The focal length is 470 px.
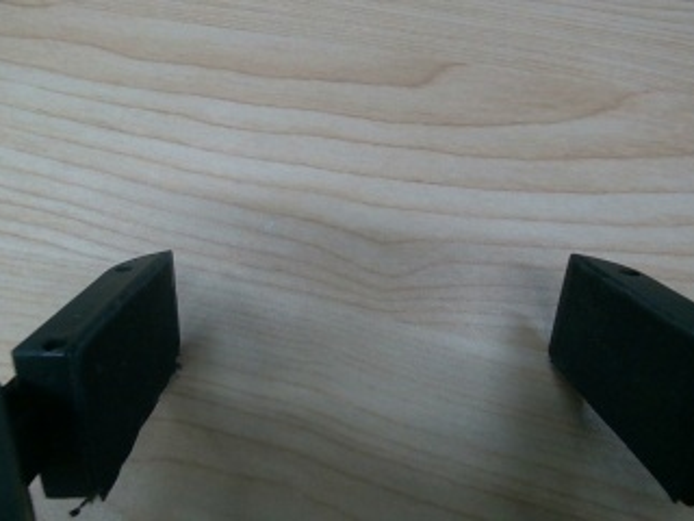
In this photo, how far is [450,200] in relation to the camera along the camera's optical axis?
12.3cm

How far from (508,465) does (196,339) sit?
0.070 metres

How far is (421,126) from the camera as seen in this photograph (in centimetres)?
13.4

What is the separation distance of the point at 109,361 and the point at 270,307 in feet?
0.147

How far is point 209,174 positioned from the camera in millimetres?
123

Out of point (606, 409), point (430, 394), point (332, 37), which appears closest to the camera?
point (606, 409)

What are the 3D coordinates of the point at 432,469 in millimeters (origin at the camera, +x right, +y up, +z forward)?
(17, -42, 95)

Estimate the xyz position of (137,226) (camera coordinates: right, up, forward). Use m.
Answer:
(-0.053, 0.008, 0.115)

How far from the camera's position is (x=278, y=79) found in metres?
0.140

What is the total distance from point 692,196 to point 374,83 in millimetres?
90

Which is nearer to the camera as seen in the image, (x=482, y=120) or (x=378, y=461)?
(x=378, y=461)

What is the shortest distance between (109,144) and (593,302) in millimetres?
123

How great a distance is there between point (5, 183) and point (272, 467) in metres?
0.101

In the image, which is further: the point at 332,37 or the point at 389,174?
the point at 332,37

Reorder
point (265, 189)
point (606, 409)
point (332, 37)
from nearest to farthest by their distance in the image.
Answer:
point (606, 409)
point (265, 189)
point (332, 37)

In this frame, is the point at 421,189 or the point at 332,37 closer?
the point at 421,189

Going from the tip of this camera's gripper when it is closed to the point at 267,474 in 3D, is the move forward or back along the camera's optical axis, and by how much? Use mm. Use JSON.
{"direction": "back", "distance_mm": 20}

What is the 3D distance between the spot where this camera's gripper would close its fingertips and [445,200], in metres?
0.033

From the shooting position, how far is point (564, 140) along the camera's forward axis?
0.441 ft

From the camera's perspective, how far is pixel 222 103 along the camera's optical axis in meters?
0.135

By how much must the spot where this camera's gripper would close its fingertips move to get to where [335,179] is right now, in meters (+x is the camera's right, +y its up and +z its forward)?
(-0.005, 0.028, 0.011)

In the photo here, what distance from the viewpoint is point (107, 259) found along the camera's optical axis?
111 mm

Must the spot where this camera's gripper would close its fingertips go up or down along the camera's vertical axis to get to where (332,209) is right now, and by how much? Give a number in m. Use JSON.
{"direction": "up", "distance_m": 0.019}

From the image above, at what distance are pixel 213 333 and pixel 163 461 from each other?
2.8 cm

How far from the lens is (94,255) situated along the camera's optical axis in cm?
11.1

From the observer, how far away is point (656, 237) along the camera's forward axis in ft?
0.399

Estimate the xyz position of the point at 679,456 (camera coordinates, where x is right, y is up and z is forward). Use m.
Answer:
(0.045, -0.027, 0.067)
